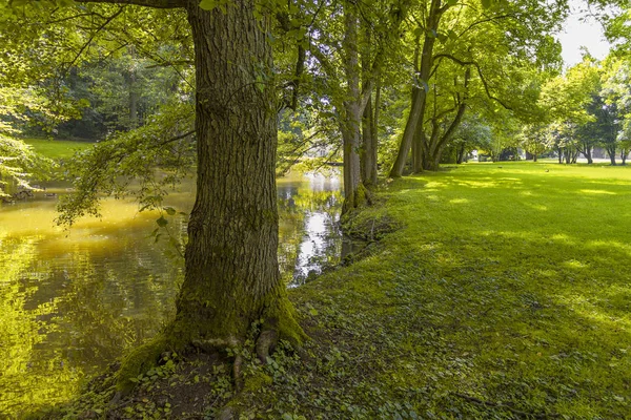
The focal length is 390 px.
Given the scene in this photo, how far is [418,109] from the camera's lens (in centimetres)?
1800

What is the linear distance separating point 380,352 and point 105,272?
7540mm

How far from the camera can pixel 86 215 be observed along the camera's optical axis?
15.9 meters

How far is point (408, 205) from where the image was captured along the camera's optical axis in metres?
13.0

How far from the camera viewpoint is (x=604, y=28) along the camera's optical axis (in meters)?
13.4

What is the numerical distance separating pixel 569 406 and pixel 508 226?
7.23 meters

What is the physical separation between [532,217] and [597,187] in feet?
27.1

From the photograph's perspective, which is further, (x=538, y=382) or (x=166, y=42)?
(x=166, y=42)

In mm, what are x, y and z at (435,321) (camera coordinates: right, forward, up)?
(1594, 5156, -1483)

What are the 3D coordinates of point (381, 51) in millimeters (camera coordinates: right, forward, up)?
(816, 4836, 1966)

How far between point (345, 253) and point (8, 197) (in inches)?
681

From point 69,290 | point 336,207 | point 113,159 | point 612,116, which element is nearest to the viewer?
point 113,159

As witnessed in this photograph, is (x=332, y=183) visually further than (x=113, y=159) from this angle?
Yes

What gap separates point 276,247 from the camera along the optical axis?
402cm

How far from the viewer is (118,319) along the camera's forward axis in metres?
6.77

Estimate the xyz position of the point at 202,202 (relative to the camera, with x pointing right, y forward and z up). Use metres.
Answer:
(-1.07, 3.67, 0.07)

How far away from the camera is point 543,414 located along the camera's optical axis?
337 cm

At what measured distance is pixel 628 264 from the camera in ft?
22.7

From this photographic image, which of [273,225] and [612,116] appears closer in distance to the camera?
[273,225]

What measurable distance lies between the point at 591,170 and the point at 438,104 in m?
13.1

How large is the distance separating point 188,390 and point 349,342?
1794 mm

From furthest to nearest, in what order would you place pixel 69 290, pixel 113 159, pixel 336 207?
pixel 336 207 > pixel 69 290 > pixel 113 159

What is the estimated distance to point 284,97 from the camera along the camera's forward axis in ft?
13.5
